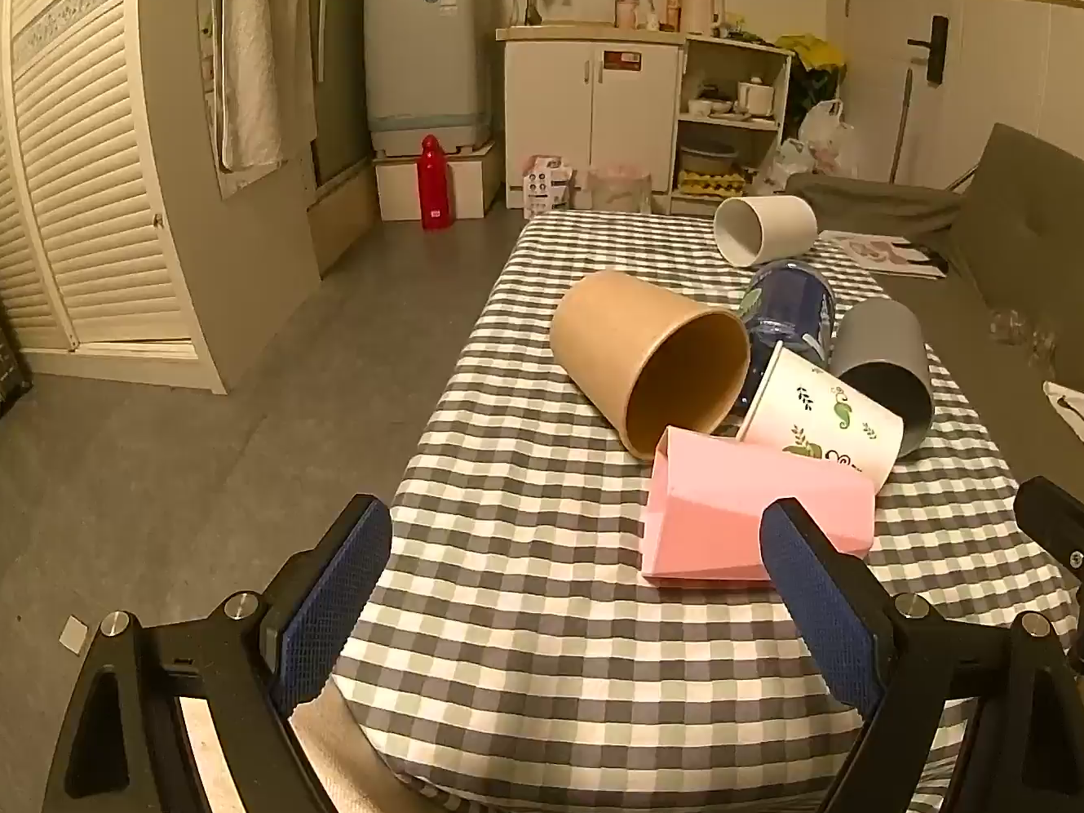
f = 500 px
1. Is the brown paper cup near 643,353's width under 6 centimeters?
no
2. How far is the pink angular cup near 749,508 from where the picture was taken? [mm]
Estimated at 177 millimeters.
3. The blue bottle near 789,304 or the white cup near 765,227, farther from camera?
My answer is the white cup.
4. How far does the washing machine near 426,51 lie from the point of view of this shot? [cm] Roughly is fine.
Around 161 centimeters.
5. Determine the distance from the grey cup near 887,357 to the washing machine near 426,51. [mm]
Roughly 1976 millimeters.
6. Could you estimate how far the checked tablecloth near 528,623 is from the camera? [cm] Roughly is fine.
Looks like 19 centimeters.
